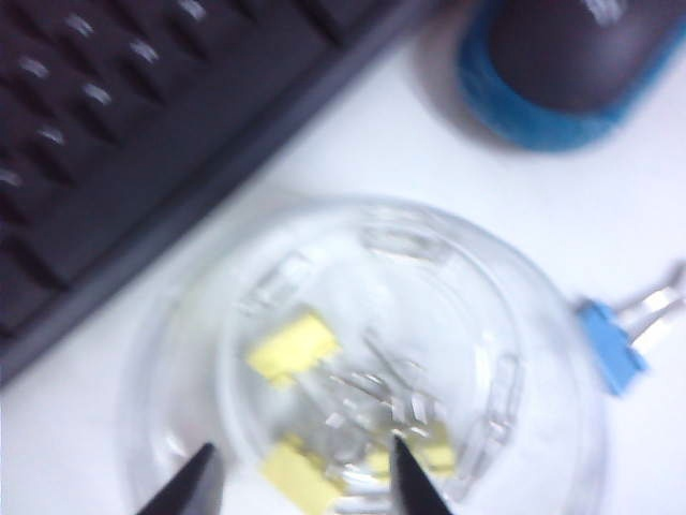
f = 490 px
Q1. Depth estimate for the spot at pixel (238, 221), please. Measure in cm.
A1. Maybe 16.7 centimetres.

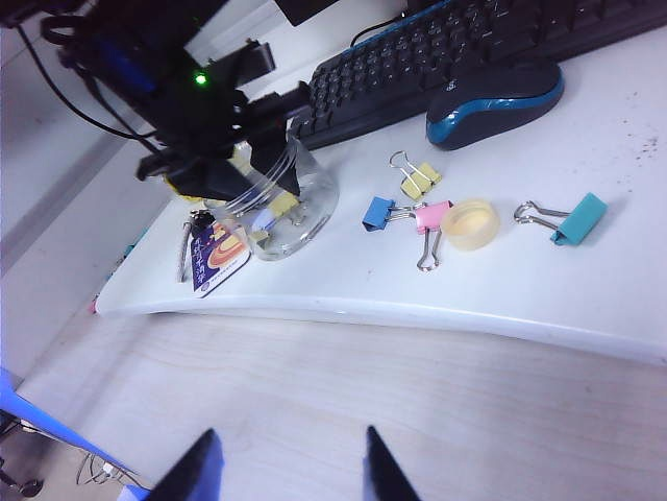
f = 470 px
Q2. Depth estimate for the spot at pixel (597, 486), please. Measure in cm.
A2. Maybe 21.3 centimetres.

